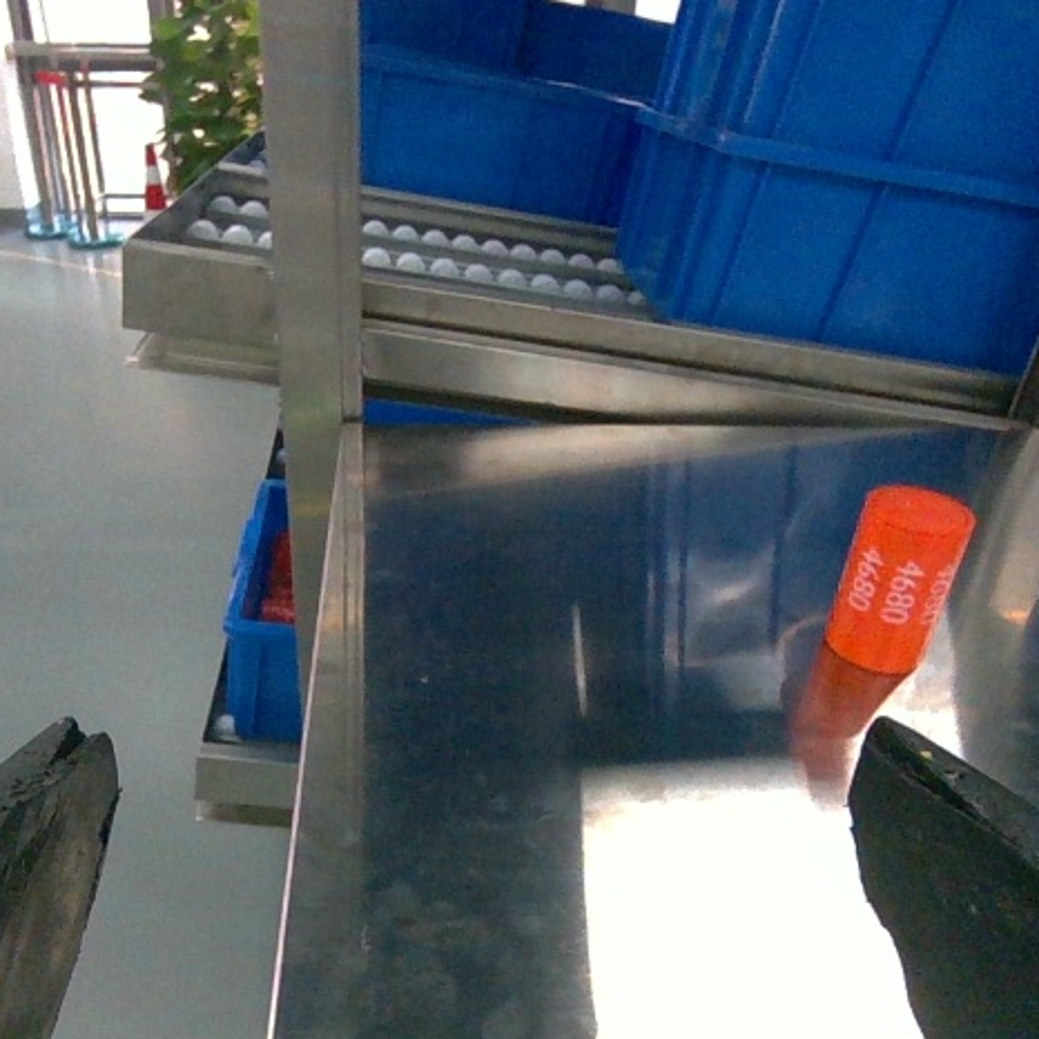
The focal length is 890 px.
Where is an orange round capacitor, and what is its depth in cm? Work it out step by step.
Location: (913, 529)
Endpoints: (868, 667), (927, 492)
Size in the image = √((927 - 868)² + (667 - 492)²) = 185 px
Physical size ≈ 9.2 cm
Distance = focal length · physical size / size in the image = 890 · 9.2 / 185 = 44.3 cm
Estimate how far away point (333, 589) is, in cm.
51.5
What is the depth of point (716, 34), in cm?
77.0
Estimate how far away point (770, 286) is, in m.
0.783
